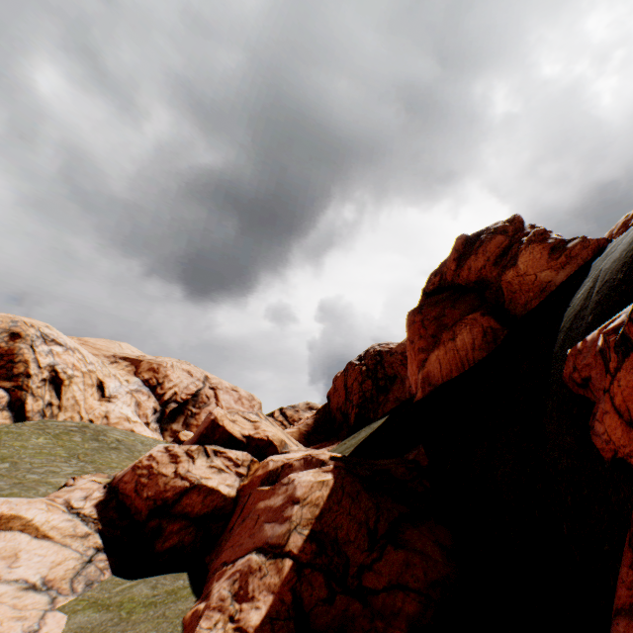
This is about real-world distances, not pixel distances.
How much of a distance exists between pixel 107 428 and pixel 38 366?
10245 mm

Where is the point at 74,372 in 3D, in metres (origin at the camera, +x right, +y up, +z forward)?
(-29.94, -6.92, 39.19)

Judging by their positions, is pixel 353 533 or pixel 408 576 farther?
pixel 353 533

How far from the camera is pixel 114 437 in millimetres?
31797

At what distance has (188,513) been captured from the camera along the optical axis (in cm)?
1317

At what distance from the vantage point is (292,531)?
909 cm

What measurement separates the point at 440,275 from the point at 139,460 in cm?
2042

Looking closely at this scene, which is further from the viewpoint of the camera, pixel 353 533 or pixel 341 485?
pixel 341 485

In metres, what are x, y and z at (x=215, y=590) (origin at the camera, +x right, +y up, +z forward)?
(-2.69, -7.28, 8.39)

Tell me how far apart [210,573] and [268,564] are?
12.4 ft

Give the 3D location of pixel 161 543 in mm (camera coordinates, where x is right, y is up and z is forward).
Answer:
(-6205, -9099, 12688)

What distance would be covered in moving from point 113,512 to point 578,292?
790 inches

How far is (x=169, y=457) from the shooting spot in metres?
15.3

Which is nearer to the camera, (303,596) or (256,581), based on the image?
(303,596)

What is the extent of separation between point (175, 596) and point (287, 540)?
4357 mm

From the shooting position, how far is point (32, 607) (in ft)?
29.7

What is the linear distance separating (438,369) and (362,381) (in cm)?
2054

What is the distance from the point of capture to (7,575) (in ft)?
31.6

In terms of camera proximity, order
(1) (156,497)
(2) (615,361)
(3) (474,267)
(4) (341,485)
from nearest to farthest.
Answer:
(2) (615,361) → (4) (341,485) → (1) (156,497) → (3) (474,267)

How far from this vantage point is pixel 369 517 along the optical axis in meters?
9.52

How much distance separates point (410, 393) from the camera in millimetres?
30484

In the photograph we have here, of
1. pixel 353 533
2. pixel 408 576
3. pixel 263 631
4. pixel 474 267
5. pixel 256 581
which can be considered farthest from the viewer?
pixel 474 267

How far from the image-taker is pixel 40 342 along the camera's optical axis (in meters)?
36.3
